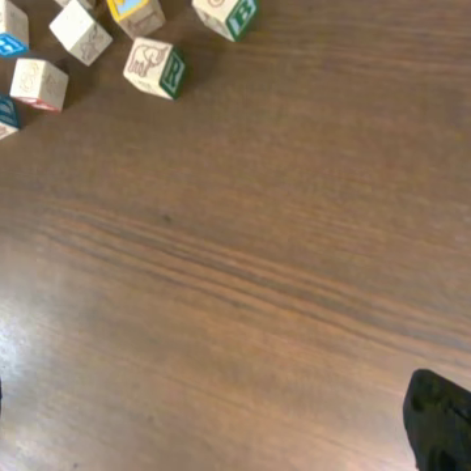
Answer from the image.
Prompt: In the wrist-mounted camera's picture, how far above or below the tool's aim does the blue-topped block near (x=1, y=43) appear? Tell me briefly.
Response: Jog 3 inches up.

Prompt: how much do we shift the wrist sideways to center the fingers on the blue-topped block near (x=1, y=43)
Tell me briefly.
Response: 7 inches left to line up with the blue-topped block near (x=1, y=43).

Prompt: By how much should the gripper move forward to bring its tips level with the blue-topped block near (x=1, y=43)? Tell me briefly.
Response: 13 inches in the pointing direction.

